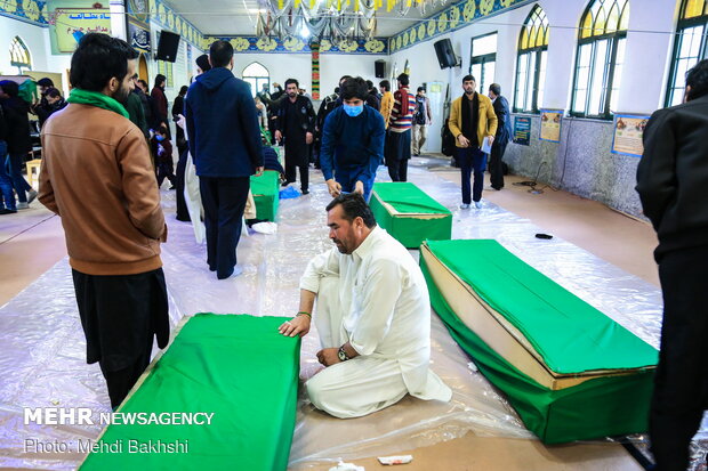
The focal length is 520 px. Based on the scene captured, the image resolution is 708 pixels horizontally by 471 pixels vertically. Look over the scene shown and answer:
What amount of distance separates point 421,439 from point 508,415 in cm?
41

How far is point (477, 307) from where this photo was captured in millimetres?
2477

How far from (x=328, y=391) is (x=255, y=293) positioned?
1.43 metres

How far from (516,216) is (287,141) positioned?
291 cm

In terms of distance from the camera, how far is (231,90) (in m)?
3.27

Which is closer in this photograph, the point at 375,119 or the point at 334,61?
the point at 375,119

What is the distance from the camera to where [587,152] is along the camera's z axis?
21.8ft

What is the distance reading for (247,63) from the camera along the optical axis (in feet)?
57.6

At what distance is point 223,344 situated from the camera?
6.71ft

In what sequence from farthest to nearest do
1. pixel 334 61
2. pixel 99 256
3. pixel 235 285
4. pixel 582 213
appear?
pixel 334 61 > pixel 582 213 > pixel 235 285 > pixel 99 256

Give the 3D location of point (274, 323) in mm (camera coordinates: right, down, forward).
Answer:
(-343, 380, 2256)

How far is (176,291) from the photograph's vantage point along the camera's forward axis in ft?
11.1

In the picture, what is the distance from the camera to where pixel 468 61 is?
10.3 m

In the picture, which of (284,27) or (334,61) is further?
(334,61)

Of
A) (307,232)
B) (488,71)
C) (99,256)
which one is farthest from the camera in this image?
(488,71)

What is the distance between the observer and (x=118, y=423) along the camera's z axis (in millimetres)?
1563

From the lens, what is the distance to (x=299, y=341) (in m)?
2.14

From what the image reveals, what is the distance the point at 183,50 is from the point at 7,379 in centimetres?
1277

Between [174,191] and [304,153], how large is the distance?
1.80m

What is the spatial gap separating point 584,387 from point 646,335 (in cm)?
123

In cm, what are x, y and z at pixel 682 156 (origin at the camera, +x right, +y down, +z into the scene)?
(96, -23, 153)

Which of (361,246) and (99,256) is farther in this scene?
(361,246)

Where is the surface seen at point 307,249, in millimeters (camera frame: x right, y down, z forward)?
(-383, 113, 4316)
